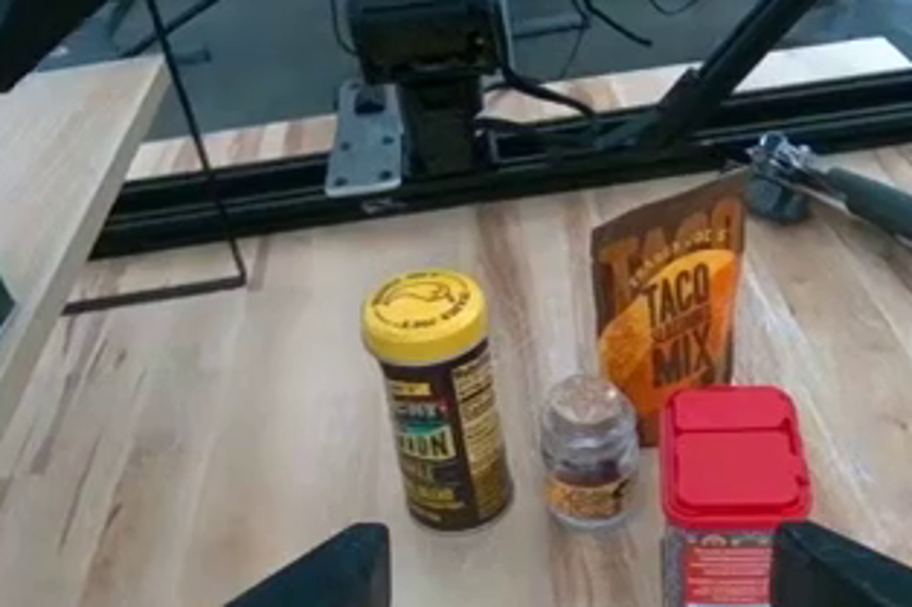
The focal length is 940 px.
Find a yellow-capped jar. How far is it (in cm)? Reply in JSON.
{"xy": [422, 315], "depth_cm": 35.4}
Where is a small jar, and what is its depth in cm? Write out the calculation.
Position in the image: (591, 419)
Edge pixels: (589, 376), (589, 527)
Span in pixels = 527 - 376 = 151 px
Real span ≈ 6.5 cm
Distance from the camera = focal length × real span / span in pixels = 940 × 6.5 / 151 = 40.5 cm
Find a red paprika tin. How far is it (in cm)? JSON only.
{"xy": [730, 454], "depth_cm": 31.8}
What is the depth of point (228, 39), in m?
3.41
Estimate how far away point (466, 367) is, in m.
0.36
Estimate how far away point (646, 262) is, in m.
0.38
